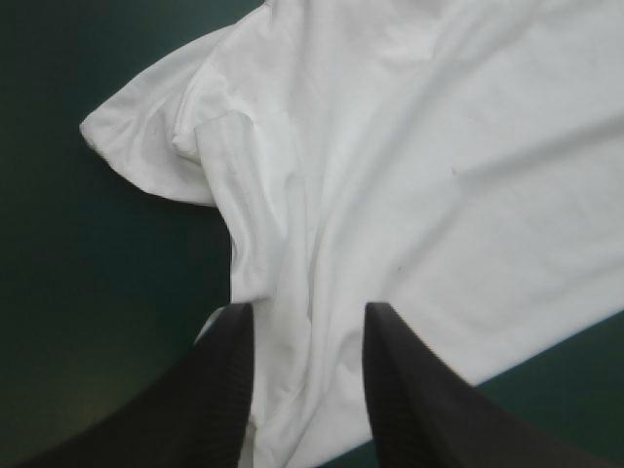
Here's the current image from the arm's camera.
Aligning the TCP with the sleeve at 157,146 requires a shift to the left.
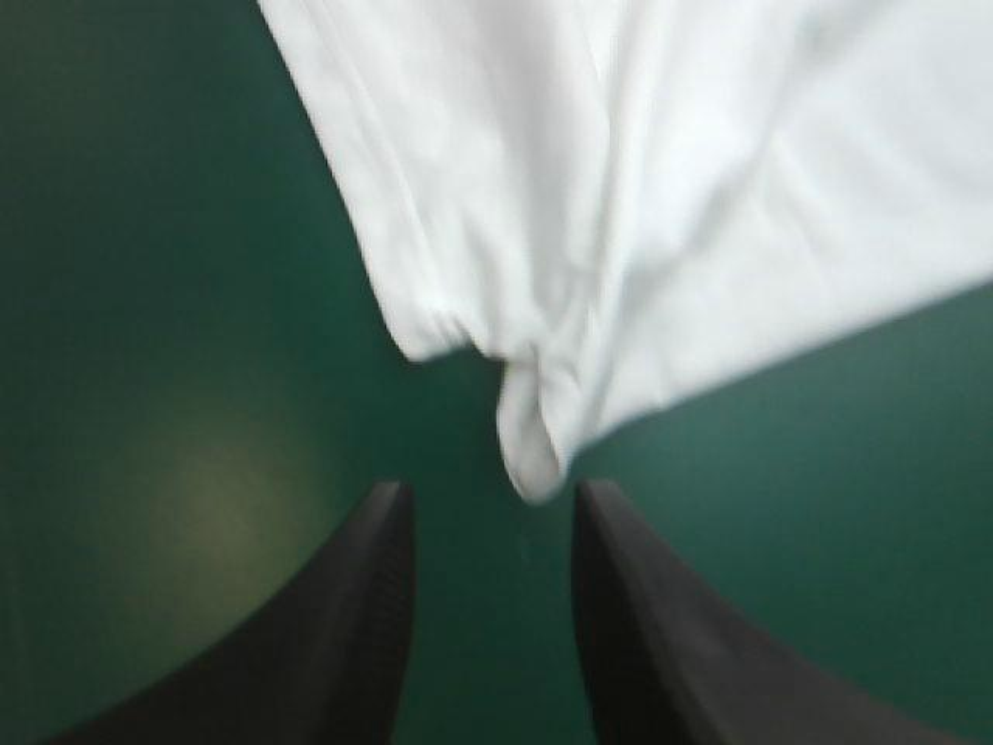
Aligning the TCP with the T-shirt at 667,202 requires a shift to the right.
